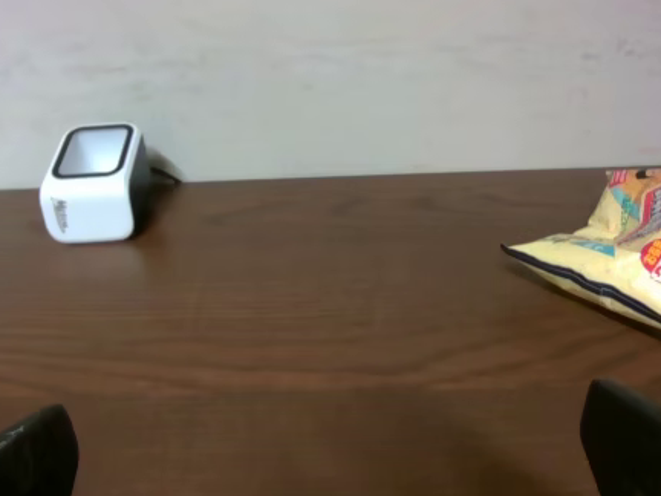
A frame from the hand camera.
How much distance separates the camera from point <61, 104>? Approx. 561mm
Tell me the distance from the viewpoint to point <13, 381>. Approx. 333mm
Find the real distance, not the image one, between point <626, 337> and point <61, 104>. Approx. 603mm
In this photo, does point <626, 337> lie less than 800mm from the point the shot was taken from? Yes
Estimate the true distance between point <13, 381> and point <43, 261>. Approx. 168mm
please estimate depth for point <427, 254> Approx. 457mm
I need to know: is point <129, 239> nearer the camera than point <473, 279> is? No
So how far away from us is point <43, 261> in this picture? Approx. 469mm
